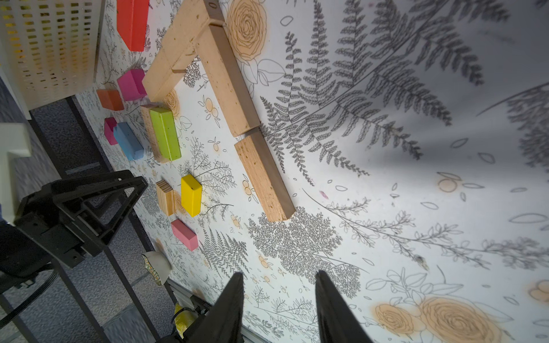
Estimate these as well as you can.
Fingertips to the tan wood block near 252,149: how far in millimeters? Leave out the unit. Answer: 99
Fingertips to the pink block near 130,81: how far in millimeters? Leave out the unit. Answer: 296
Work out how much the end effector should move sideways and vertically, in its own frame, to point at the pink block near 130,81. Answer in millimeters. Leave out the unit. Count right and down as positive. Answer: -194, -75
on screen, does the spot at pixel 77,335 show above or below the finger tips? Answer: below
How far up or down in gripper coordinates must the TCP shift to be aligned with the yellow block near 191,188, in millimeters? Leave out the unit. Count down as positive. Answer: 46
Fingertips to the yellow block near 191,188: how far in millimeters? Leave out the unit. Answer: 203
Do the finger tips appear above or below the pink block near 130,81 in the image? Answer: below
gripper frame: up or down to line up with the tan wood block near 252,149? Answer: up
